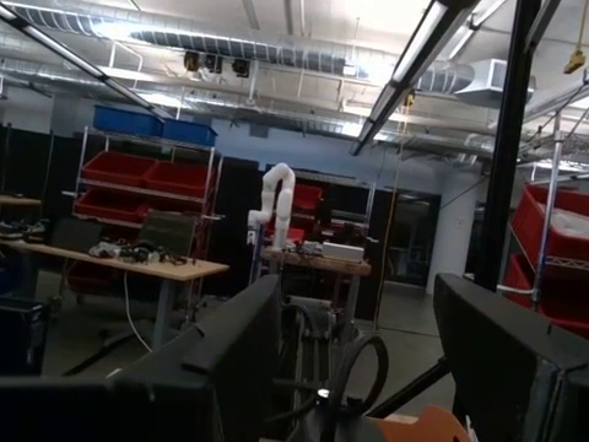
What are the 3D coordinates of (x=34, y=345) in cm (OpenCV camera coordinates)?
(-139.7, 67.2, 219.8)

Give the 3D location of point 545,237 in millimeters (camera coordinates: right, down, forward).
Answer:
(969, 64, 1472)

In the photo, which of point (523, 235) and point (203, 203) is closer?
point (523, 235)

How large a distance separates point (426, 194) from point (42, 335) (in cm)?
427.3

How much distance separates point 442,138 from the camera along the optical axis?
15.703 ft

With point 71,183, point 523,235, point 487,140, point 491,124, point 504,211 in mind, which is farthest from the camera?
point 487,140

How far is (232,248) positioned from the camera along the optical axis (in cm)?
386.4

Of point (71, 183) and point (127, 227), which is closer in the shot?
point (127, 227)

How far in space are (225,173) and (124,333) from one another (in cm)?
167.4

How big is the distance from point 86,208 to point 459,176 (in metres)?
4.25

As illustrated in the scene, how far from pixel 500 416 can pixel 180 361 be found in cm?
6.0

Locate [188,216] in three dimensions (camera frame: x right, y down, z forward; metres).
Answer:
(-0.920, -0.037, 3.519)

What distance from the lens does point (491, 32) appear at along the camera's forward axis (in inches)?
126.03

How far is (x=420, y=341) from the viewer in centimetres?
407.0

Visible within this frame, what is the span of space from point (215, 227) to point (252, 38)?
180.0 centimetres

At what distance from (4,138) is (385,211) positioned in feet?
12.78

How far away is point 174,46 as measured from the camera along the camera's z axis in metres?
3.94

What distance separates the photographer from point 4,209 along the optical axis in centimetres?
338.2

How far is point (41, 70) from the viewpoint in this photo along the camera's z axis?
4.58 m

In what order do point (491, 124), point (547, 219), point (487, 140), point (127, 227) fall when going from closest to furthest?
point (547, 219) → point (127, 227) → point (491, 124) → point (487, 140)

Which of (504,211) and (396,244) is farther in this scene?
(396,244)

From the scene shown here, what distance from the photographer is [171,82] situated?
4585 mm

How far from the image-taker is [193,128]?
3.77 meters
